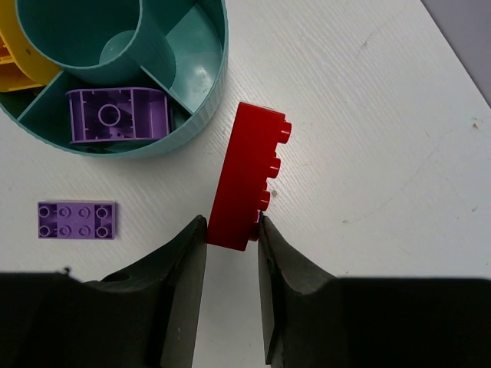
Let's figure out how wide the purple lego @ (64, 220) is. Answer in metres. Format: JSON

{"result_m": 0.031}

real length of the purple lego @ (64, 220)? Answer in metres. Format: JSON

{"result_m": 0.064}

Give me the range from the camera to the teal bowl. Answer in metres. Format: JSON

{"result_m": 0.209}

